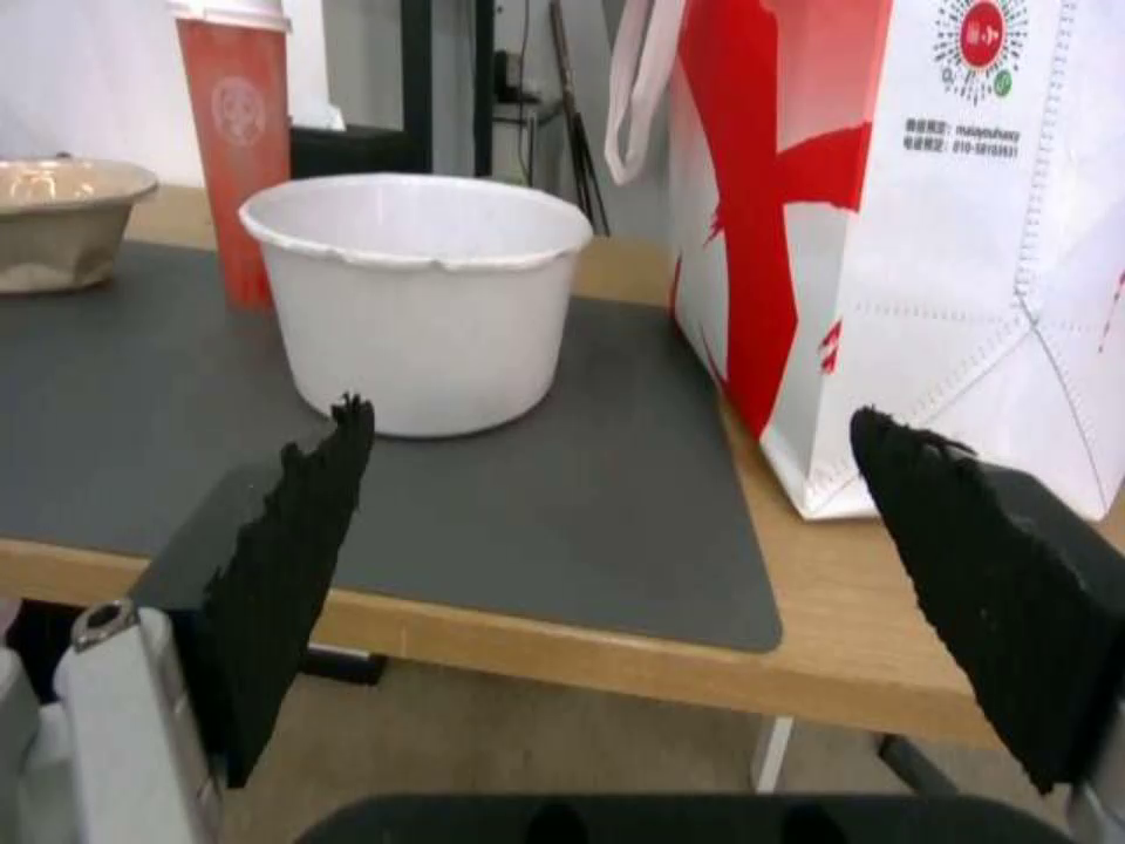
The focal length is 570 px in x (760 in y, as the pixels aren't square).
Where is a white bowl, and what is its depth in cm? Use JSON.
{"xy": [420, 285], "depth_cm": 31.0}
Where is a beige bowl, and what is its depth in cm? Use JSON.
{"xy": [65, 206], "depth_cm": 44.7}
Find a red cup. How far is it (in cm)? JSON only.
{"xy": [232, 62], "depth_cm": 44.0}
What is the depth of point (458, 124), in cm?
128.8
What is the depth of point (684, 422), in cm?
41.4
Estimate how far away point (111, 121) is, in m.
0.888
